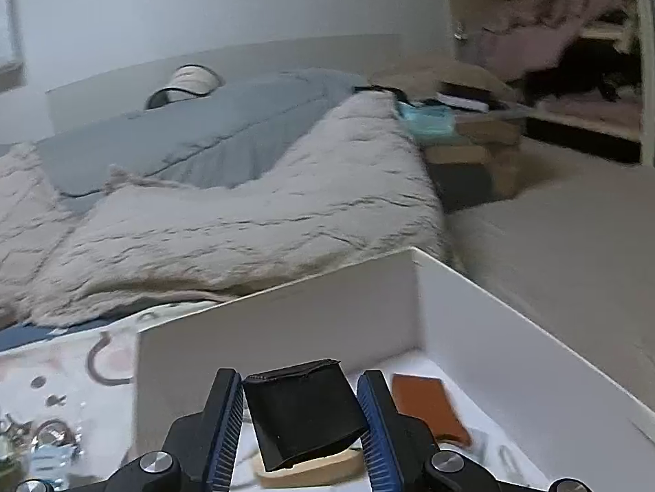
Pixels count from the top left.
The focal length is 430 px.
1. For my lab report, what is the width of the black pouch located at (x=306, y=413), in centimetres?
2.6 cm
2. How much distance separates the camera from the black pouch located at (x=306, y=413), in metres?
0.102 m
